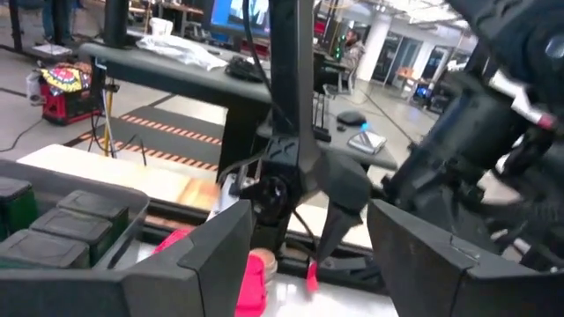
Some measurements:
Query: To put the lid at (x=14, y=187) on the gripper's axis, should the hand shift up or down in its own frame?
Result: down
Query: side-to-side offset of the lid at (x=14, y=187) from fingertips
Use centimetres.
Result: 26.8 centimeters to the left
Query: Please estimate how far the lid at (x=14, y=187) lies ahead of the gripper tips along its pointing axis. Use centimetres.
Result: 14.7 centimeters
